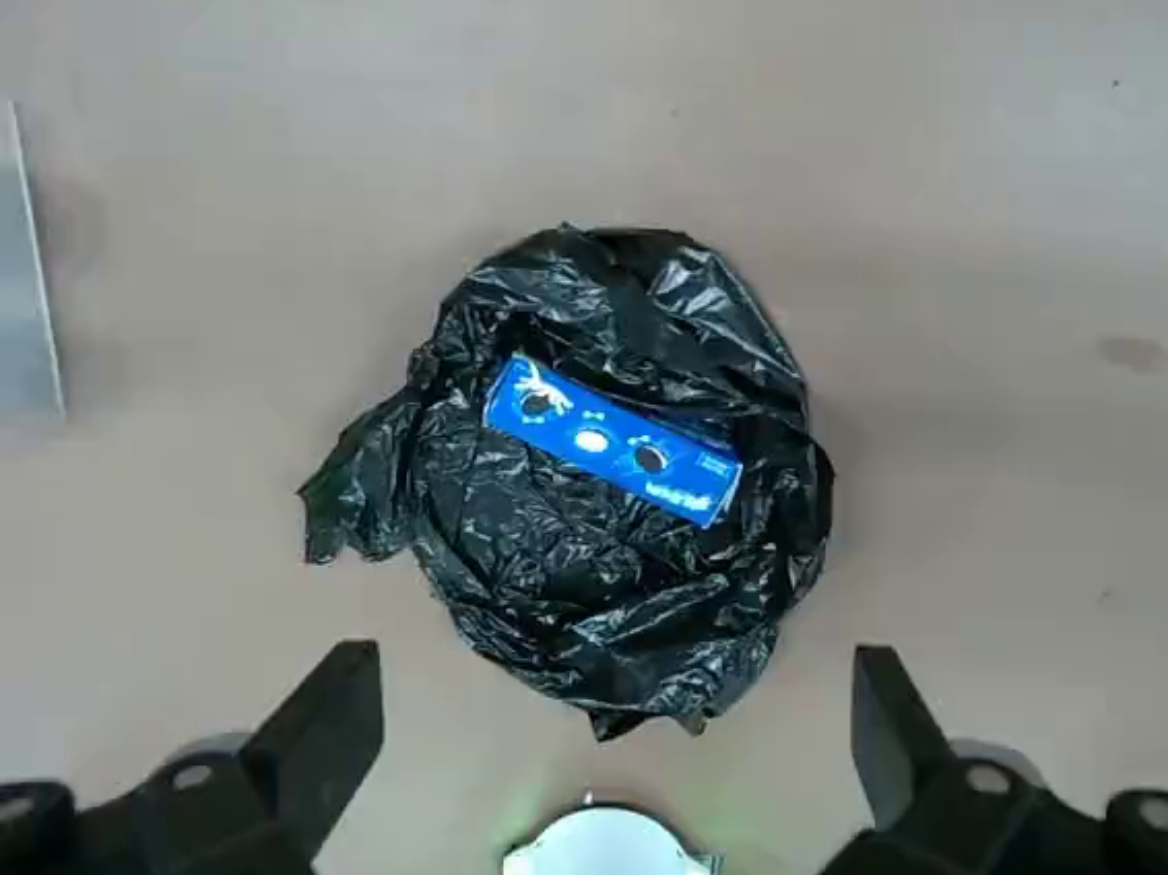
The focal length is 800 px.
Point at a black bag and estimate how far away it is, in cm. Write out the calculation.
Pixel: (599, 613)
Edges: (483, 657), (726, 262)
Apparent span = √((726 − 483)² + (657 − 262)²) = 464 px
True span ≈ 36.1 cm
Distance from the camera = focal length × true span / apparent span = 800 × 36.1 / 464 = 62.2 cm
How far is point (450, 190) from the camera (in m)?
0.561
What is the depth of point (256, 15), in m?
0.528
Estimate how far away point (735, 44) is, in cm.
53.1
